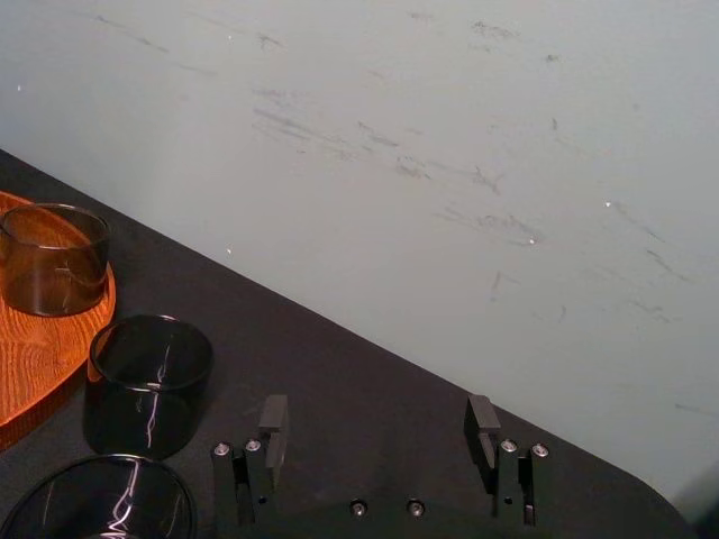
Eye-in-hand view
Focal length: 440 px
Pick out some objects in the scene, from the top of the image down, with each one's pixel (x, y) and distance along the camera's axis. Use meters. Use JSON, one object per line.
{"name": "dark glass cup", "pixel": [53, 257], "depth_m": 0.288}
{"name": "orange wooden tray", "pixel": [42, 358], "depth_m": 0.278}
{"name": "dark glass cup", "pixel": [147, 376], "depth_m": 0.290}

